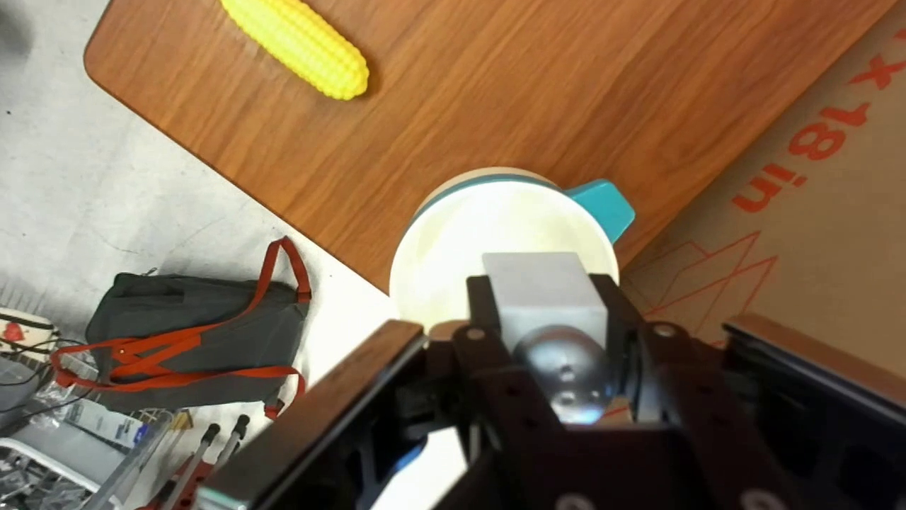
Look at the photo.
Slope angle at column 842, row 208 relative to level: 78 degrees
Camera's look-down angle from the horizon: 70 degrees
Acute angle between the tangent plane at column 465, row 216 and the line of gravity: 89 degrees
